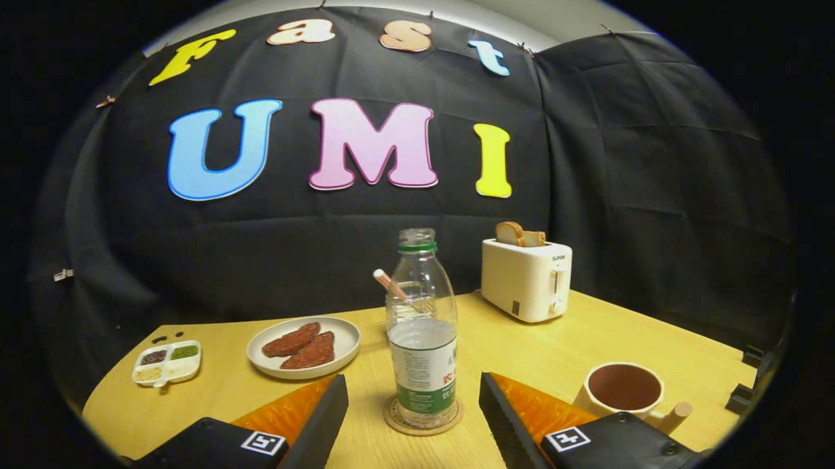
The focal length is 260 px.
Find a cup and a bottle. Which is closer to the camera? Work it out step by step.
Cup: pixel (623, 388), depth ≈ 16.5 cm
Bottle: pixel (419, 299), depth ≈ 19.4 cm
Depths: 16.5 < 19.4
Answer: cup
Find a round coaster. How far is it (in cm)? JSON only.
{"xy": [394, 420], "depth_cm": 22.9}
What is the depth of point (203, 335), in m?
0.406
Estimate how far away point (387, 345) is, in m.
0.398
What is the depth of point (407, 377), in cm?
21.0
